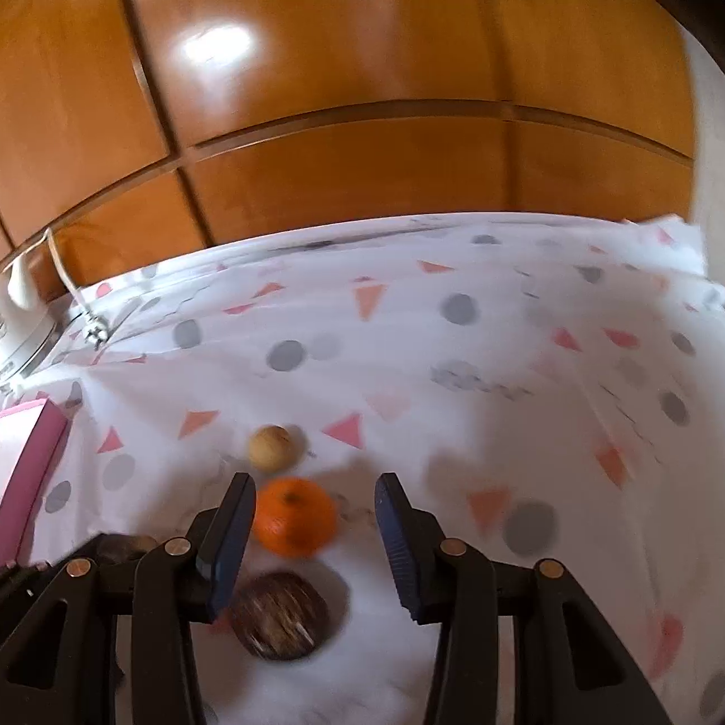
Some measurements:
deeper of the dark brown round fruit seen at 280,618 and the orange seen at 295,520: the orange
object width the small tan round fruit seen at 270,446: 2.6 cm
